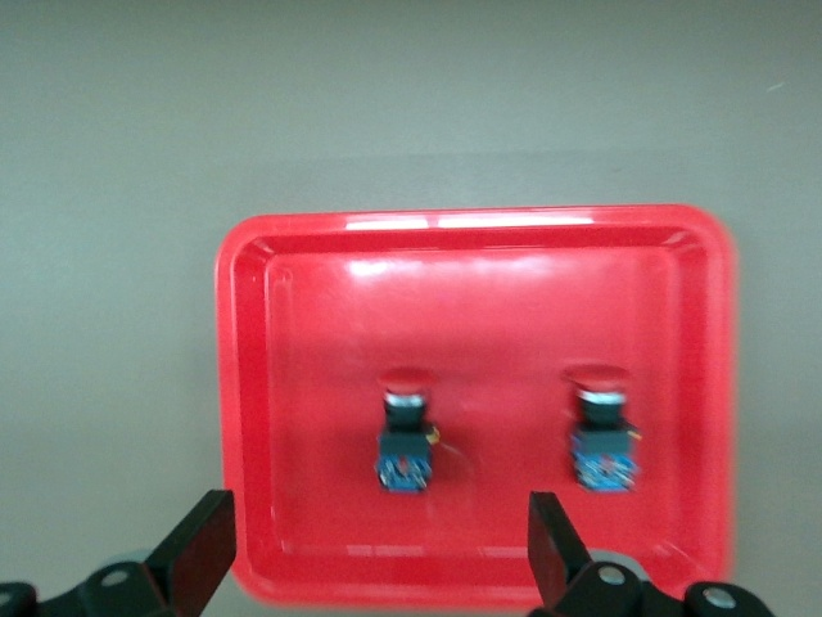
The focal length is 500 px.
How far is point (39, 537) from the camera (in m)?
0.373
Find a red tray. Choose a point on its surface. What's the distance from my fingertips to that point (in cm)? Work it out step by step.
Where the fingertips would meet: pixel (383, 502), depth ≈ 16.4 cm
Red tray: pixel (495, 301), depth ≈ 34.3 cm
Ahead = object depth - fingertip depth = 34.3 - 16.4 = 17.9 cm
Right of the fingertips ≈ 6.5 cm
Down from the fingertips ≈ -7.1 cm
Distance = √(ahead² + right² + down²) = √(17.9² + 6.5² + (-7.1)²) = 20.3 cm
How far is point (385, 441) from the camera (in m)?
0.323
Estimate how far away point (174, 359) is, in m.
0.359
